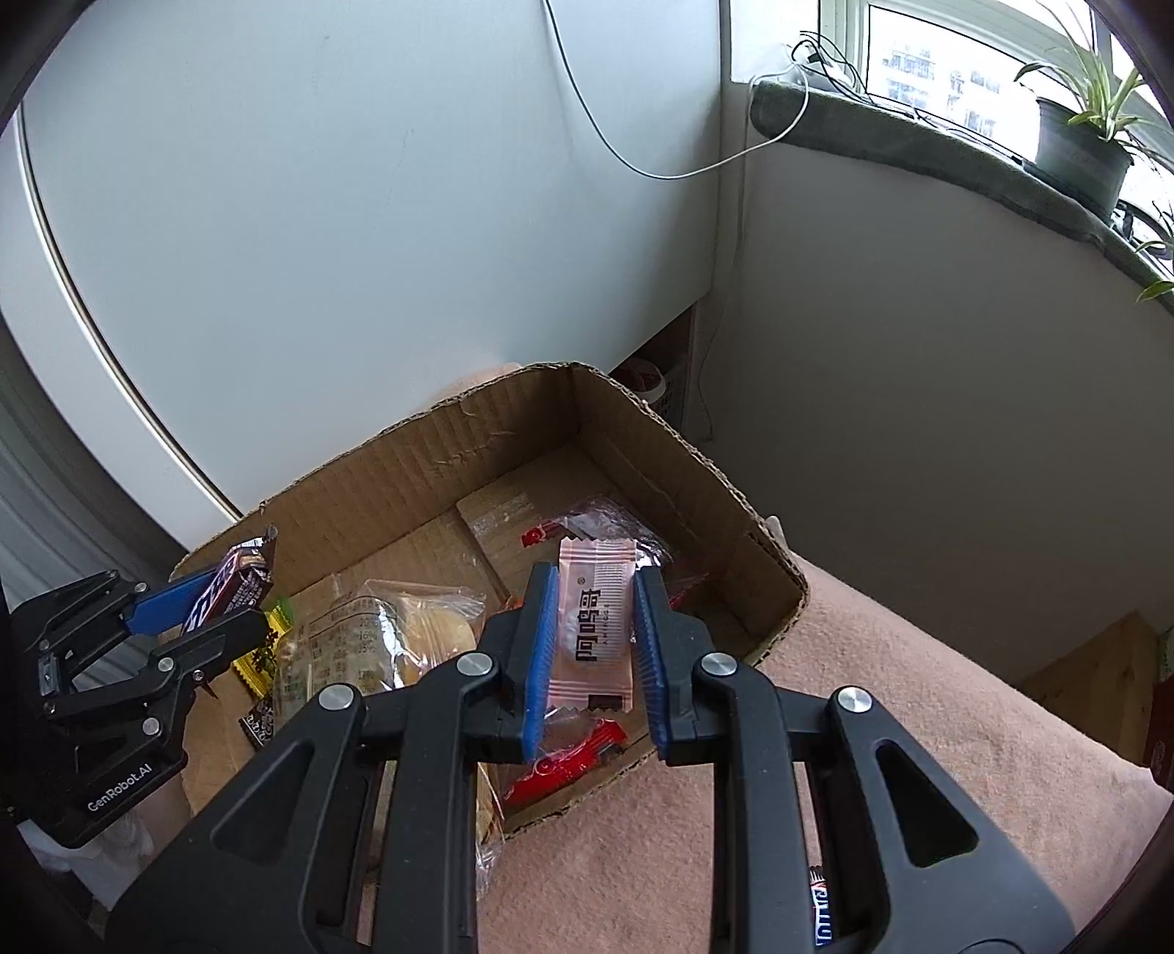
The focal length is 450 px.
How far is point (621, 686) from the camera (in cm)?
11.3
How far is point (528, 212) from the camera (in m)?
0.304
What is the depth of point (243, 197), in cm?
14.5
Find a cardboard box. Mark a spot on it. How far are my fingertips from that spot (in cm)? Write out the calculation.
Where the fingertips would meet: pixel (593, 588), depth ≈ 12.9 cm
Cardboard box: pixel (434, 501), depth ≈ 23.1 cm
Ahead = object depth - fingertip depth = 23.1 - 12.9 = 10.2 cm
Right of the fingertips ≈ -8.4 cm
Down from the fingertips ≈ -1.6 cm
Distance = sqrt(ahead^2 + right^2 + down^2) = sqrt(10.2^2 + (-8.4)^2 + (-1.6)^2) = 13.3 cm
